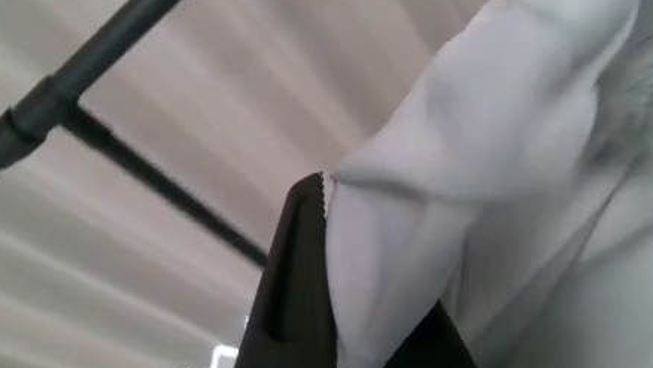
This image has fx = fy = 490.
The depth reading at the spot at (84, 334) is 132.1 cm.
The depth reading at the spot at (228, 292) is 146.3 cm.
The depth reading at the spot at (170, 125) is 108.0 cm.
